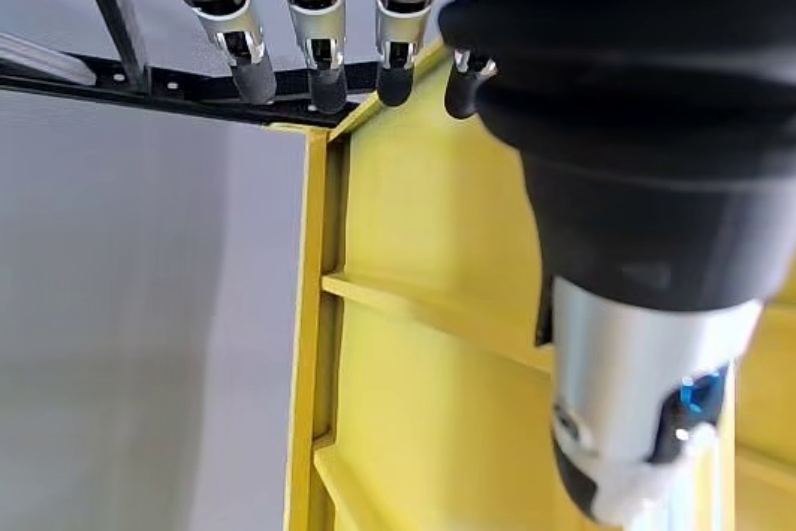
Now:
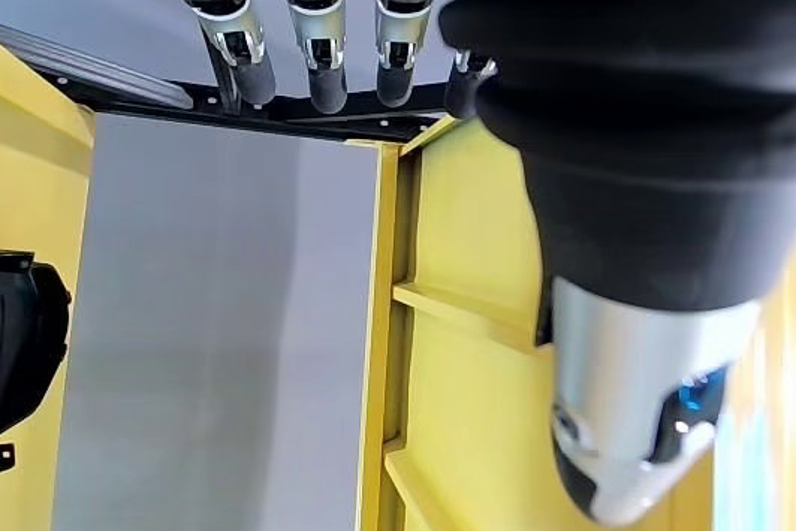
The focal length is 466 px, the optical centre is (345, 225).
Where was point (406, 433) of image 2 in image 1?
[336, 428]
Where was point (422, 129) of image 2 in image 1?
[348, 113]
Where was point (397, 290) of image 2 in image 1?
[326, 281]
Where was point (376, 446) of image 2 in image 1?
[305, 443]
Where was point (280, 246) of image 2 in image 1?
[204, 239]
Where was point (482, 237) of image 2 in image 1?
[411, 222]
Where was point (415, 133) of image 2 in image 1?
[341, 118]
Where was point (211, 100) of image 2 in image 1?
[118, 77]
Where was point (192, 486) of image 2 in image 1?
[107, 501]
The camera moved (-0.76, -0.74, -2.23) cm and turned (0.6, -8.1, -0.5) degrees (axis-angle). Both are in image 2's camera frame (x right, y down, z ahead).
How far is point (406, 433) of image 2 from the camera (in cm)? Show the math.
In image 1: (336, 428)
Lens distortion: small
With the camera's turn undone = (336, 428) rotated by (-0.6, 8.1, 0.5) degrees = (400, 435)
Parallax in x = 400 - 406 = -6 px, too small to triangulate
Depth ≈ 47.0 cm
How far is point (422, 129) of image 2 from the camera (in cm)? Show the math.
In image 1: (348, 113)
Lens distortion: small
With the camera's turn undone = (348, 113) rotated by (-0.6, 8.1, 0.5) degrees = (415, 117)
Parallax in y = 117 - 129 = -12 px
Pixels from centre = 117 - 225 = -108 px
Depth = (focal length · move down - pixels from centre · move ahead) / parallax = (466 · (-0.74) - (-108) · (-2.23)) / (-12) = (-344.84 - 240.84) / (-12) = -585.68 / (-12) = 48.8 cm
